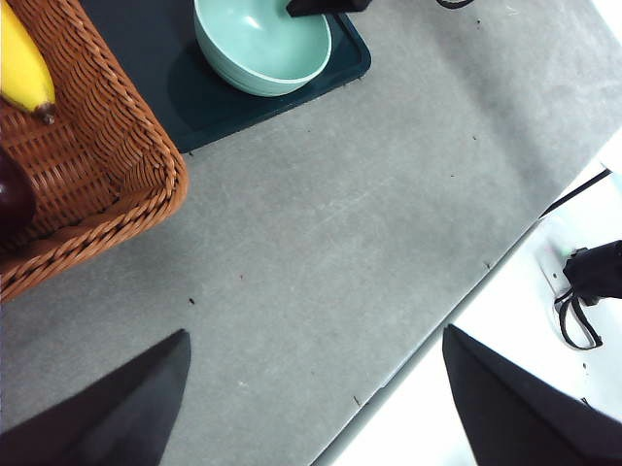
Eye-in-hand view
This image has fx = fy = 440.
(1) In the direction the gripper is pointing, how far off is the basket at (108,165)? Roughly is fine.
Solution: Around 21 centimeters.
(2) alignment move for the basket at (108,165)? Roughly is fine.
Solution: 15 centimeters left and 1 centimeter up.
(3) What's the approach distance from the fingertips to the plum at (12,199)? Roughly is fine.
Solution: Around 14 centimeters.
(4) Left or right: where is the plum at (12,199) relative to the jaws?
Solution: Left.
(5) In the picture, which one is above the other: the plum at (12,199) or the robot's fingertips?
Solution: The plum at (12,199) appears above the robot's fingertips in the picture.
